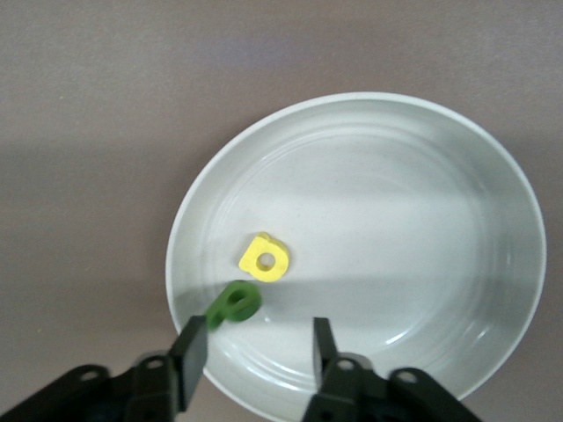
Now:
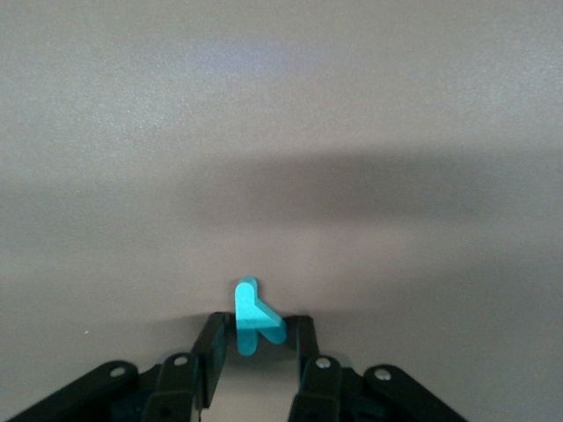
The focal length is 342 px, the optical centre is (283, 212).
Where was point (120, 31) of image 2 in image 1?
out of view
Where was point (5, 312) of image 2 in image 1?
out of view
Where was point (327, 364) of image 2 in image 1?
on the gripper
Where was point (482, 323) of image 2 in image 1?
[33, 227]
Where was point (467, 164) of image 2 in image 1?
out of view
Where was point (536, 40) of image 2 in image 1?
out of view
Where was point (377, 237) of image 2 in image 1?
out of view
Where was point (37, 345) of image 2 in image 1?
out of view
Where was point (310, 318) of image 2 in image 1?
on the gripper
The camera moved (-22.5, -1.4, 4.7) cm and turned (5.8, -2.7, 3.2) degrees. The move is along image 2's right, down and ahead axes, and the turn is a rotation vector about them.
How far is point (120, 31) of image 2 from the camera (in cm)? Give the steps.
In image 1: out of view, so can't triangulate
Estimated depth: about 13.5 cm
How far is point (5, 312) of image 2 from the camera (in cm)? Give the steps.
In image 1: out of view, so can't triangulate
Estimated depth: about 16.0 cm
